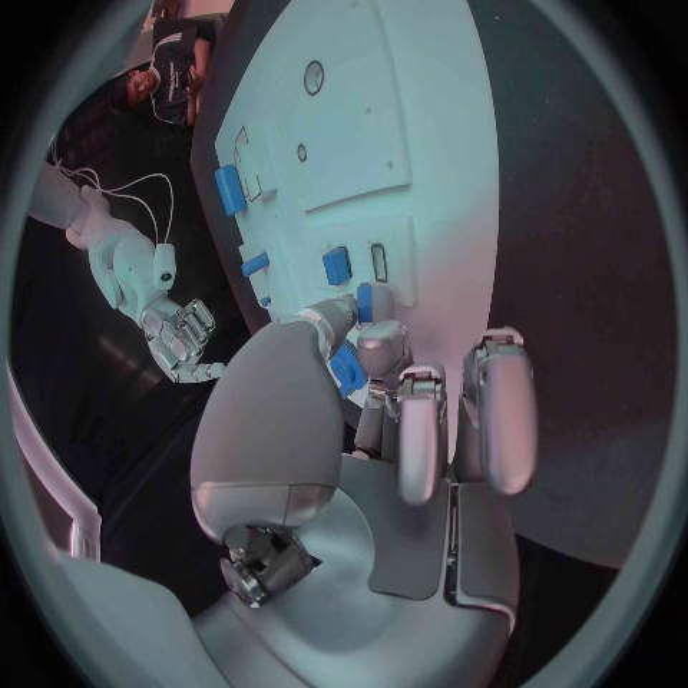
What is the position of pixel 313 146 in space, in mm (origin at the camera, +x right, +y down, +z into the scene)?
(-27, -123, 120)

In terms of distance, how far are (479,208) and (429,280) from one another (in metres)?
0.052

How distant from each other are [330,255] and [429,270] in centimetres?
7.5

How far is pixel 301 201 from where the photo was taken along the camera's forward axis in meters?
0.159

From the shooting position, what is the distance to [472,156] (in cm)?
7.1

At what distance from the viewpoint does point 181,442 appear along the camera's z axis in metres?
0.671

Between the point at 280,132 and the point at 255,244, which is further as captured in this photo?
the point at 255,244

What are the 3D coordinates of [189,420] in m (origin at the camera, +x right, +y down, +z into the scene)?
(-0.797, 0.307, 0.758)

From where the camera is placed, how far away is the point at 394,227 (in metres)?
0.119

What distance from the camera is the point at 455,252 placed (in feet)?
0.344

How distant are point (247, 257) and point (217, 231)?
0.256 meters

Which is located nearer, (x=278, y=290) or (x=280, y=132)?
(x=280, y=132)

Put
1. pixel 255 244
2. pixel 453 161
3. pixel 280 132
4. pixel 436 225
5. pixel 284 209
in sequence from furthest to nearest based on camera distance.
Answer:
1. pixel 255 244
2. pixel 284 209
3. pixel 280 132
4. pixel 436 225
5. pixel 453 161

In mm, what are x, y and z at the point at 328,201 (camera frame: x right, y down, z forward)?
(-15, -91, 139)

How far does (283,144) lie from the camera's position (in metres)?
0.141

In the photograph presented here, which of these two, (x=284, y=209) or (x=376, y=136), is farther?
(x=284, y=209)

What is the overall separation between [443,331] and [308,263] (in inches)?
5.86

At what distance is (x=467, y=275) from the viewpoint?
4.18 inches

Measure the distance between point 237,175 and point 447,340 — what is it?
12.24 inches

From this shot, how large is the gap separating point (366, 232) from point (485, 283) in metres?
0.087

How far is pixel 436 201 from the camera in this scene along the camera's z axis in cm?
9.7

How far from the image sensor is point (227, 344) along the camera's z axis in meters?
1.087

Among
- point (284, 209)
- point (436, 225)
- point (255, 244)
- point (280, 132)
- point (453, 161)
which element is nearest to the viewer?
point (453, 161)
